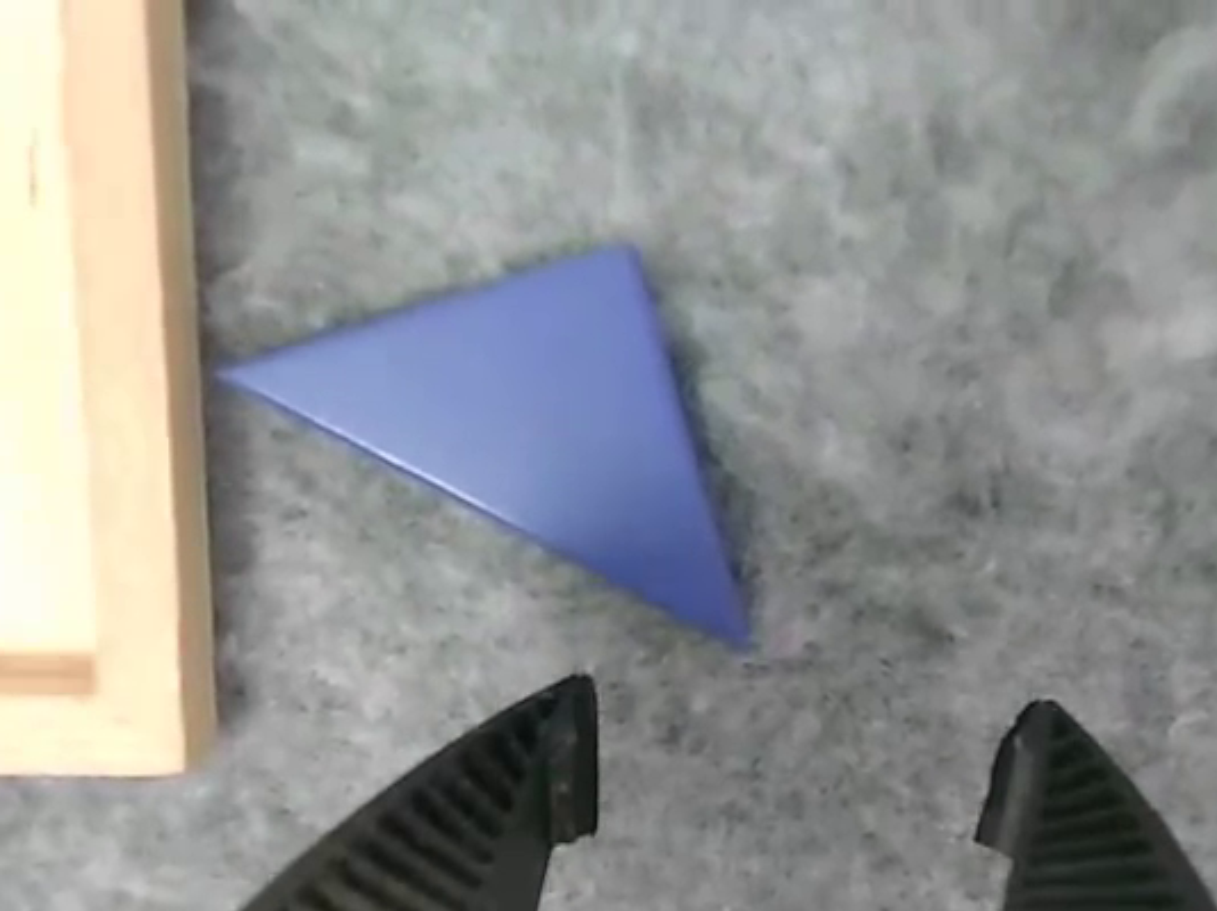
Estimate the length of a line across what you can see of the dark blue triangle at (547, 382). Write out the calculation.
Real span ≈ 3.4 cm
Edge pixels: (481, 511), (619, 246)
Span in pixels = √((619 − 481)² + (511 − 246)²) = 299 px
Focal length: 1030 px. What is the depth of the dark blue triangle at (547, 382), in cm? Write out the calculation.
Depth = focal length × real span ÷ span in pixels = 1030 × 3.4 ÷ 299 = 11.7 cm
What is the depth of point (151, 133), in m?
0.11
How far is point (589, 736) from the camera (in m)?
0.12
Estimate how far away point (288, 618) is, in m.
0.13
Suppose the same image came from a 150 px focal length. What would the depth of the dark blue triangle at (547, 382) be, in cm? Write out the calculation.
Depth = focal length × real span ÷ span in pixels = 150 × 3.4 ÷ 299 = 1.7 cm
